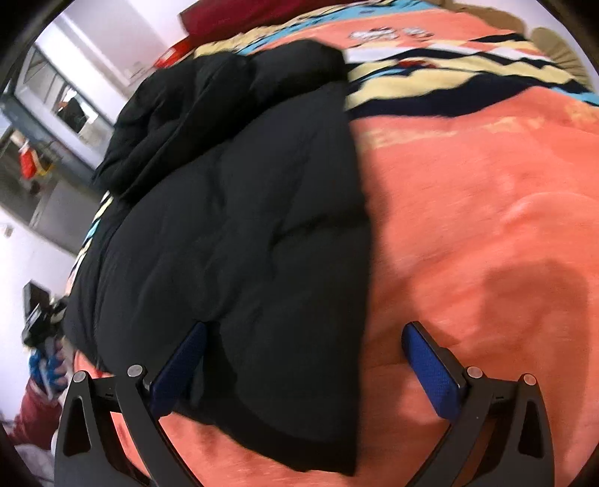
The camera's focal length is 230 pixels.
pixel (136,145) depth value:
0.194 m.
camera-to-pixel (164,210) distance:
0.152 m.
nearer item, pixel (457,91) vs pixel (485,297):
Pixel (485,297).
pixel (395,133) depth beyond pixel (461,204):
0.045 m.
pixel (361,441) range from camera:
0.080 m.
spatial distance pixel (485,297) to pixel (457,91):
0.191 m.
pixel (461,204) ↔ pixel (164,210) distance:
0.201 m.
